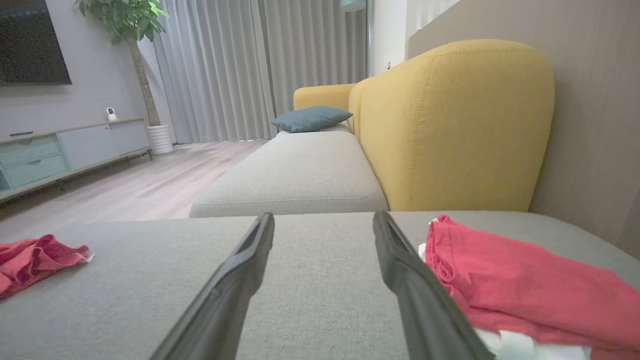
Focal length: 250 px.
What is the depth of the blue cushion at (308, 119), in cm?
180.9
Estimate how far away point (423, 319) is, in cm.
6.3
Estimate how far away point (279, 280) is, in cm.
28.9
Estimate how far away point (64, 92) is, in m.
2.220
